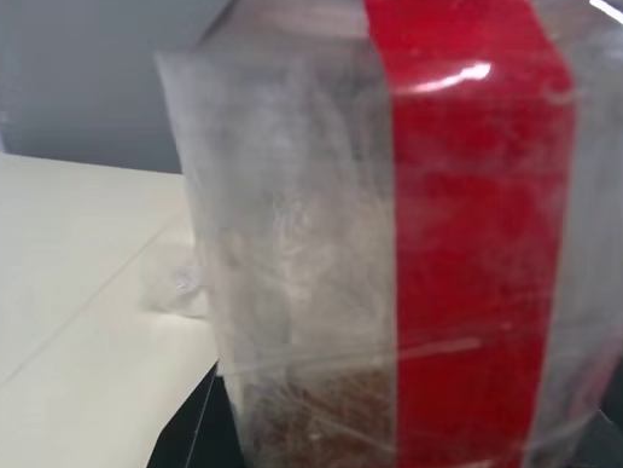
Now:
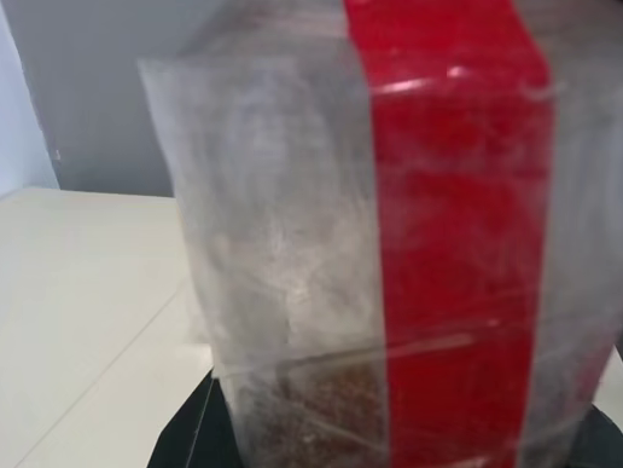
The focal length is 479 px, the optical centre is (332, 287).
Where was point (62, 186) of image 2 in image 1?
[7, 149]
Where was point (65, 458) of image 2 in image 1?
[17, 419]
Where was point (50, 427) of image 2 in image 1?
[0, 390]
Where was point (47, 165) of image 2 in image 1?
out of view
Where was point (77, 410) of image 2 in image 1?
[29, 373]
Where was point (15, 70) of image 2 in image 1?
out of view
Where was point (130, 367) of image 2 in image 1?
[84, 332]
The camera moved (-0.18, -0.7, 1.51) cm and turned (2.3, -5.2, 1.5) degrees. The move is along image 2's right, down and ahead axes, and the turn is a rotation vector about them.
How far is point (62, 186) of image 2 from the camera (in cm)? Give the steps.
Match in image 1: (7, 149)
Lens distortion: small
Without the rotation = (7, 149) rotated by (-2.3, 5.2, -1.5) degrees = (67, 184)
Parallax in x = 67 - 62 = 5 px, too small to triangulate
Depth by eye: about 79.7 cm
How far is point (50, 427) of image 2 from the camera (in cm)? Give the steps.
Match in image 1: (0, 390)
Lens distortion: too large to triangulate
Depth by eye: about 31.8 cm
